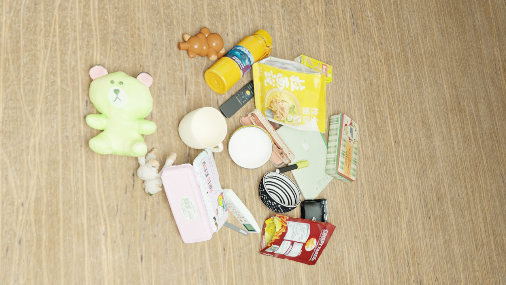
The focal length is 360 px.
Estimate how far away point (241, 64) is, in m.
0.968
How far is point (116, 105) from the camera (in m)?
0.739
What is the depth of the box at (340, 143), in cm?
117.4
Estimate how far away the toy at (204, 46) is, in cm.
95.9
